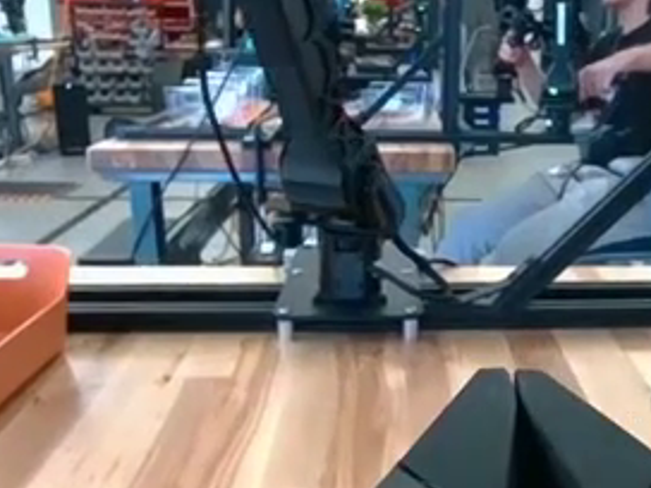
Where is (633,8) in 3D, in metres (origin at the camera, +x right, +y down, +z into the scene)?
(0.799, -0.617, 1.938)

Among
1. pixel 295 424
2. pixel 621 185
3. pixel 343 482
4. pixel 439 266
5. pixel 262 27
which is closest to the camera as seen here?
pixel 343 482

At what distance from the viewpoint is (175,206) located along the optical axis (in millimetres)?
1900

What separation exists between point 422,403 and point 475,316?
0.150 metres

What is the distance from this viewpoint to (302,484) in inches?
18.22

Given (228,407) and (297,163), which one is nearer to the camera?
(228,407)

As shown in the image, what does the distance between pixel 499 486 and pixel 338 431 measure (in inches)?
18.29

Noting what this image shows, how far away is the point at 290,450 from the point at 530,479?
0.432m

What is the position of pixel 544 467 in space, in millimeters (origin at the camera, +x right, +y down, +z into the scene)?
(23, 24, 79)

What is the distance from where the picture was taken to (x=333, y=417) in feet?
1.767

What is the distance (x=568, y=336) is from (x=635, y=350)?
60 mm

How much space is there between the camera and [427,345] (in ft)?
2.132

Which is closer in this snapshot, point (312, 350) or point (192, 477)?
point (192, 477)

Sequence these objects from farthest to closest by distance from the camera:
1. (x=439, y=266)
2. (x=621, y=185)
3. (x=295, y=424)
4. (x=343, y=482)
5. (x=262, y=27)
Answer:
(x=439, y=266) → (x=621, y=185) → (x=262, y=27) → (x=295, y=424) → (x=343, y=482)

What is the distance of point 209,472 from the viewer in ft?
1.579

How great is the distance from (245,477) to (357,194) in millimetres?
275

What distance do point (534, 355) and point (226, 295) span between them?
0.294 m

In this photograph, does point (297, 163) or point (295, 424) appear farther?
point (297, 163)

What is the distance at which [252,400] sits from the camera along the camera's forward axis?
57.0 centimetres

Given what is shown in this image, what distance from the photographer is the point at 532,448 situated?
0.268ft

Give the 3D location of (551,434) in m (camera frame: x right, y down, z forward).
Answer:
(0.024, 0.020, 0.079)

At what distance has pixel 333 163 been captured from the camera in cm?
64.6

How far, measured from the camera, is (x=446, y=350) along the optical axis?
25.08 inches
